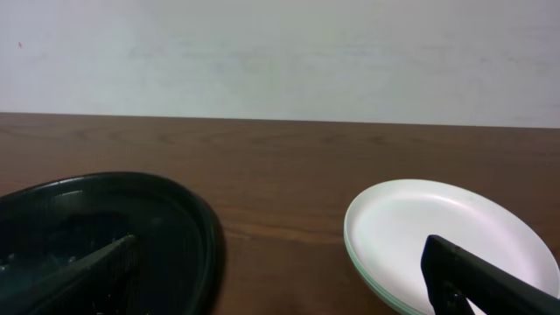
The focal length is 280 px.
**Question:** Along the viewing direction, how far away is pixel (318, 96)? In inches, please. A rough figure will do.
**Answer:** About 23 inches

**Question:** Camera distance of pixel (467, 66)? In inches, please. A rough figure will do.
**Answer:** About 20 inches

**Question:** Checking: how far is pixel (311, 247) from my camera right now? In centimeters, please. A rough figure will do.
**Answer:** About 32 centimeters

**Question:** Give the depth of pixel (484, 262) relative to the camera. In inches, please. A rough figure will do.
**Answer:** About 3 inches

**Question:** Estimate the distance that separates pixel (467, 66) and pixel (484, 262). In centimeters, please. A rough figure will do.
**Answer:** About 56 centimeters

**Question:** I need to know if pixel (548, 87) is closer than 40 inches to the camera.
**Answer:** Yes

